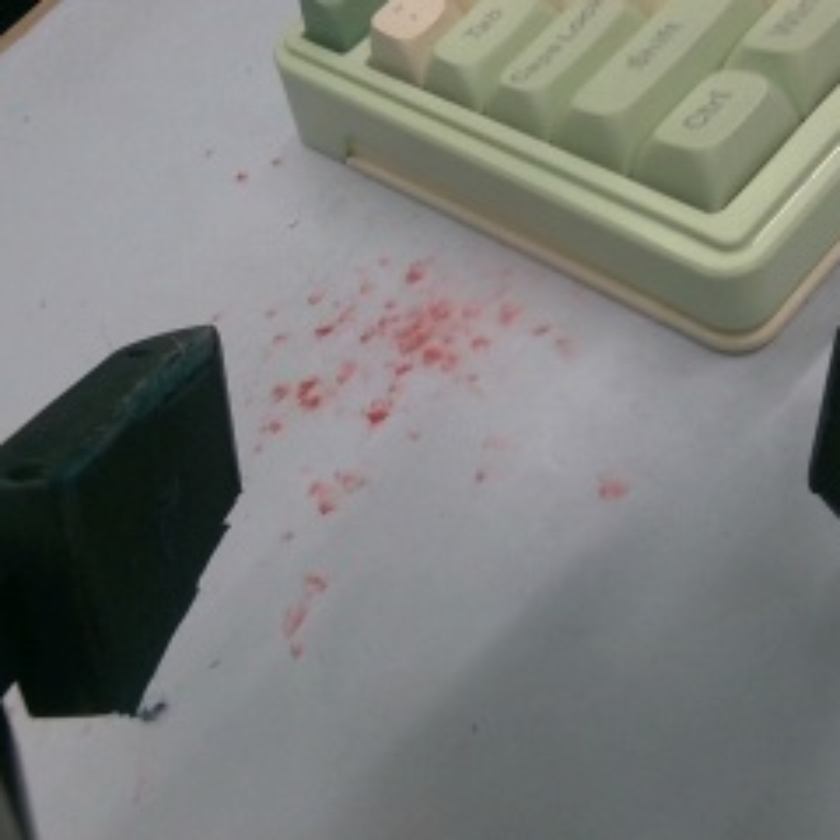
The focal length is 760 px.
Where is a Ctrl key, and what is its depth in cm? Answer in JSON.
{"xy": [729, 120], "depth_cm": 11.9}
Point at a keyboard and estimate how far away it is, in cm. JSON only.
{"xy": [673, 141], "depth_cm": 12.0}
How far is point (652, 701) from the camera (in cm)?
10.8
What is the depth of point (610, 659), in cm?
11.3
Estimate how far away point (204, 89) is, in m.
0.257
